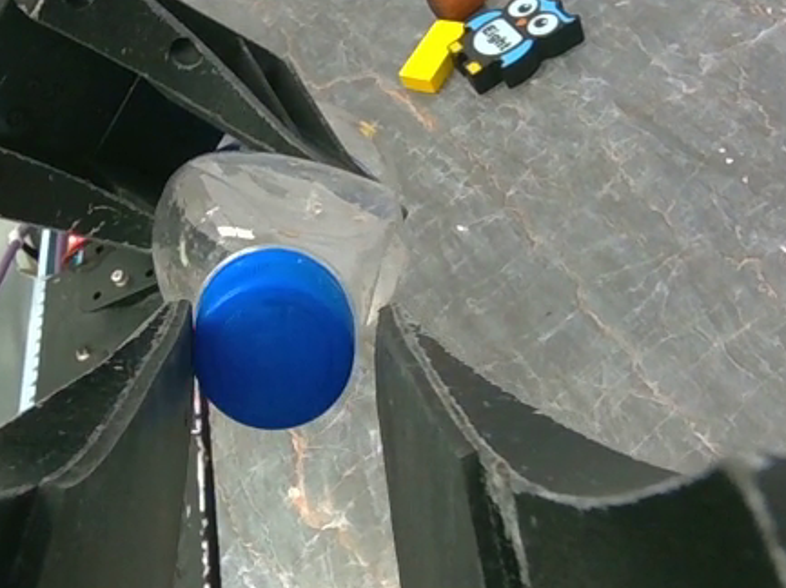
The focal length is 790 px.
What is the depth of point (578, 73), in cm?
44.7
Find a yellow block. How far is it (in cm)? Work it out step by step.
Position in the image: (429, 68)
Edges: (413, 89), (459, 22)
Apparent size = sqrt((459 - 413)^2 + (89 - 22)^2) = 81 px
Physical size: about 5.3 cm
Depth = focal length * physical size / apparent size = 790 * 5.3 / 81 = 51.7 cm
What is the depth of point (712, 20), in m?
0.426
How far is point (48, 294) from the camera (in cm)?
53.9
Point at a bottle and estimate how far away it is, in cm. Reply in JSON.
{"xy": [278, 249], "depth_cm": 14.8}
